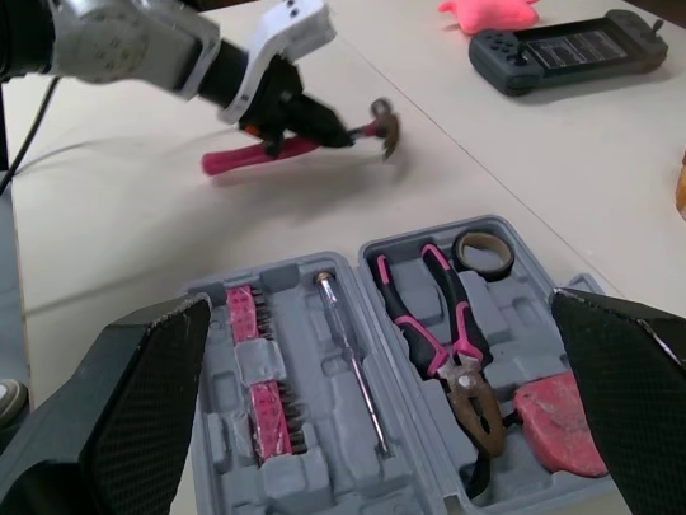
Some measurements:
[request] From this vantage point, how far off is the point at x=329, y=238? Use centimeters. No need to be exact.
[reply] 39 cm.
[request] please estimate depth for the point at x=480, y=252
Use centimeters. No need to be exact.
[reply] 37 cm.
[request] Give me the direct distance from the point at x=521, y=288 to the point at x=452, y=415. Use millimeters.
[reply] 112 mm.
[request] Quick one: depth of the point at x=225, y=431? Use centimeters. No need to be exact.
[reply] 28 cm.
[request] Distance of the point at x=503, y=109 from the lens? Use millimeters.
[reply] 514 mm.
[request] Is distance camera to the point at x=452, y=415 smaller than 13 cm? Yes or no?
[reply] No.
